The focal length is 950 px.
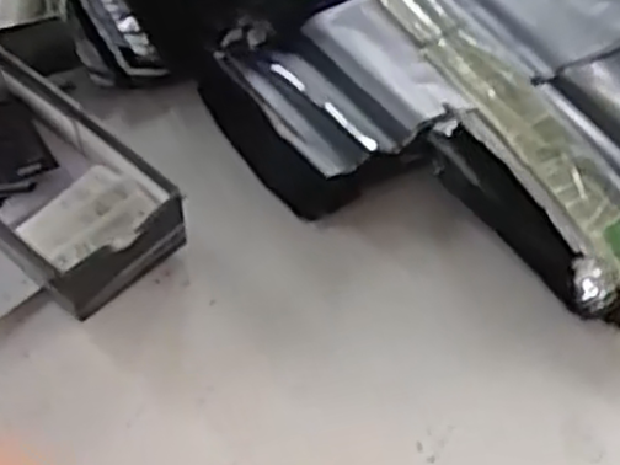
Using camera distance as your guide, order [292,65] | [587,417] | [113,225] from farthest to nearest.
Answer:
[292,65] → [113,225] → [587,417]

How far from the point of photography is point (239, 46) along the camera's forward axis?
786 mm

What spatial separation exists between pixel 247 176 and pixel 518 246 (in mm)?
218

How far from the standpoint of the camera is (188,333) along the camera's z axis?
651 millimetres

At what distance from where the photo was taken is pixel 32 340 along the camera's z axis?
63.8 cm

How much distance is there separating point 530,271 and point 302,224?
170mm

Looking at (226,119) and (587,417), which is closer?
(587,417)

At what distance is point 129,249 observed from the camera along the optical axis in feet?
2.094

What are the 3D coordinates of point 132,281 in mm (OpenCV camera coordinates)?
(-124, 34, 660)

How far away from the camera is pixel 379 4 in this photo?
82.9 centimetres

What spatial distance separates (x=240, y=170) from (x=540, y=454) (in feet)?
1.043

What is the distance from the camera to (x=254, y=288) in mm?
683

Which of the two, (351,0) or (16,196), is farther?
(351,0)

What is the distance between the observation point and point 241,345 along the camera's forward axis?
0.649 meters

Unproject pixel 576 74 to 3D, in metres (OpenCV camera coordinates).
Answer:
(0.209, -0.123, 0.766)

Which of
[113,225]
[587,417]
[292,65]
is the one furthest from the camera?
[292,65]

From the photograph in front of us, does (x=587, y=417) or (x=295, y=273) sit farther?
(x=295, y=273)

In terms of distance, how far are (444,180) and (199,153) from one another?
0.203 metres

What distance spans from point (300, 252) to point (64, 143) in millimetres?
208

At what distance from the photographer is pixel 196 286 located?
0.676m

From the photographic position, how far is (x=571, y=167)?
2.300ft

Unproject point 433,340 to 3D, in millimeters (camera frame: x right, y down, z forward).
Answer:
(83, 73, 642)

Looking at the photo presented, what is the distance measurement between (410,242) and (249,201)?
12.9cm
